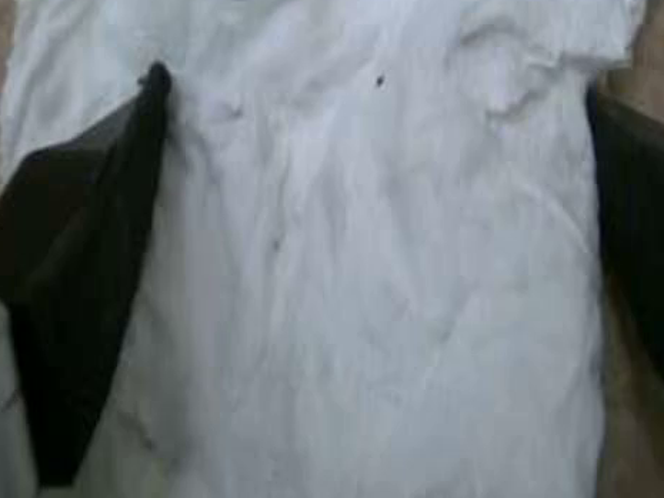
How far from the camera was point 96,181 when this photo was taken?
9.8 centimetres

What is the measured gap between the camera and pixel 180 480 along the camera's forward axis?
0.365ft

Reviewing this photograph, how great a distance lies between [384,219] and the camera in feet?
0.375

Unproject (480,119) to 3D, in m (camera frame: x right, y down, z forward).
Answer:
(0.025, -0.017, 0.118)

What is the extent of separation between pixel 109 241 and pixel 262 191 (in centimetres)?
2.8

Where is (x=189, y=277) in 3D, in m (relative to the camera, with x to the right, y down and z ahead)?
(-0.024, 0.003, 0.118)

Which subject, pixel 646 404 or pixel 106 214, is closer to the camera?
pixel 106 214

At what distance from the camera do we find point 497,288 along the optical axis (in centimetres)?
10.9

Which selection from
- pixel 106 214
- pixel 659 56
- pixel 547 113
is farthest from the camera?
pixel 659 56

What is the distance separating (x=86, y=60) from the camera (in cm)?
12.5

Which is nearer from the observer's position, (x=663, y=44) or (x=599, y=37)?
(x=599, y=37)

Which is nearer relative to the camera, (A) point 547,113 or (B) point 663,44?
(A) point 547,113

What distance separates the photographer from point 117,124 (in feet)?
0.356

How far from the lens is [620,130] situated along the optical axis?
0.110m

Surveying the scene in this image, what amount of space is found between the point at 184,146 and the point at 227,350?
0.095ft

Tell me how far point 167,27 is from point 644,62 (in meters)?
0.099

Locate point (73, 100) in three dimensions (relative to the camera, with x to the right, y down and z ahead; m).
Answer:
(-0.047, -0.020, 0.124)

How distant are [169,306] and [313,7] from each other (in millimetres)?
47

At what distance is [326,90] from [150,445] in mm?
53

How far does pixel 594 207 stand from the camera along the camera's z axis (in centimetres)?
11.6

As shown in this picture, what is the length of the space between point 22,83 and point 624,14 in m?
0.109

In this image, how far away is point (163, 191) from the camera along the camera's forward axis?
0.400 feet

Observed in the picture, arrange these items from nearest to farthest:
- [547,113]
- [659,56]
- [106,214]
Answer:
[106,214]
[547,113]
[659,56]
